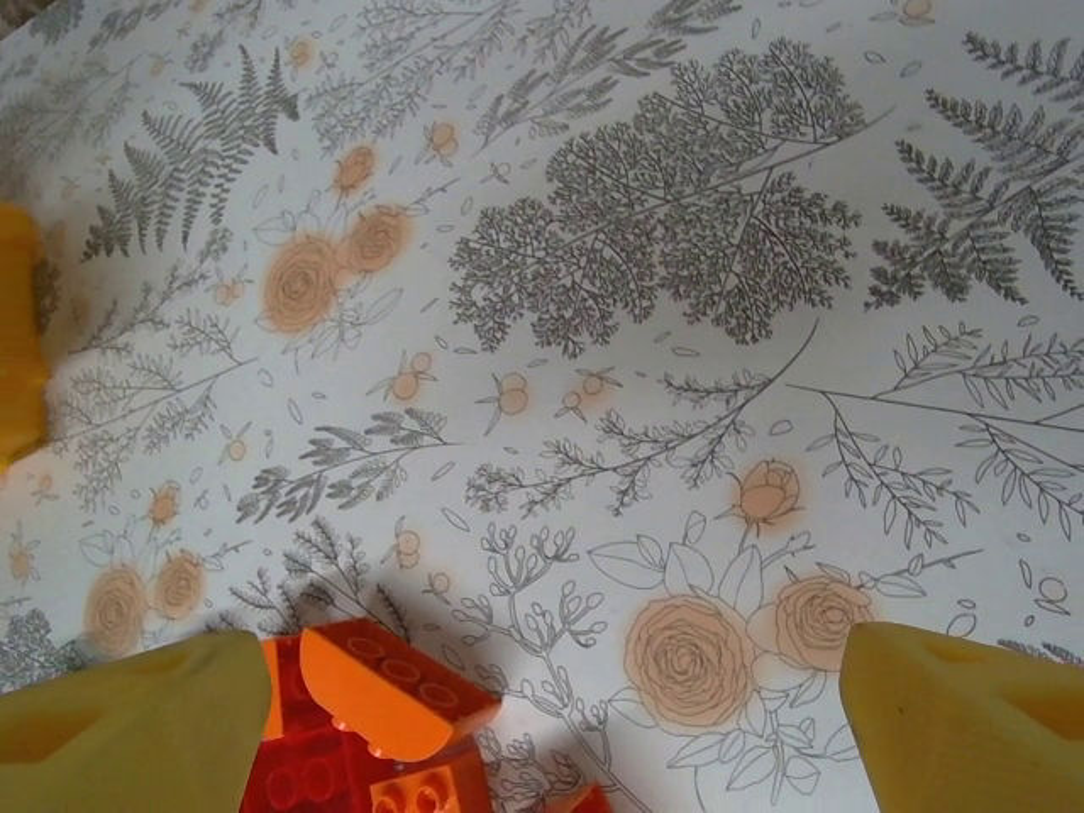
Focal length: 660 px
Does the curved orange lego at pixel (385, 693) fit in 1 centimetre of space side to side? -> nope
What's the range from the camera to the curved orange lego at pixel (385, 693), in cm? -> 20.2
